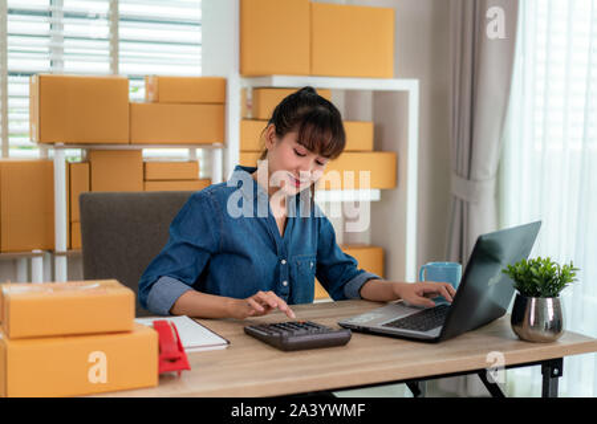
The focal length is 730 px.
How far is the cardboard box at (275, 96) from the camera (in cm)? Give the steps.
Edge pixels: (250, 100), (330, 99)
Actual size ≈ 30.6 cm
Size in pixels = √((330 − 250)² + (100 − 99)²) = 80 px
Depth = focal length × actual size / size in pixels = 730 × 30.6 / 80 = 279.2 cm
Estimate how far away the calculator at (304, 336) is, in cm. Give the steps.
Edge pixels: (252, 337), (350, 330)
Actual size ≈ 17.5 cm
Size in pixels = √((350 − 252)² + (337 − 330)²) = 98 px
Depth = focal length × actual size / size in pixels = 730 × 17.5 / 98 = 130.4 cm
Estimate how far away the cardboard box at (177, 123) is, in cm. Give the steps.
Edge pixels: (129, 123), (225, 123)
Actual size ≈ 36.7 cm
Size in pixels = 225 − 129 = 96 px
Depth = focal length × actual size / size in pixels = 730 × 36.7 / 96 = 279.1 cm
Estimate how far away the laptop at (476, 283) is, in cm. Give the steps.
Edge pixels: (362, 332), (540, 221)
Actual size ≈ 40.1 cm
Size in pixels = √((540 − 362)² + (332 − 221)²) = 210 px
Depth = focal length × actual size / size in pixels = 730 × 40.1 / 210 = 139.4 cm
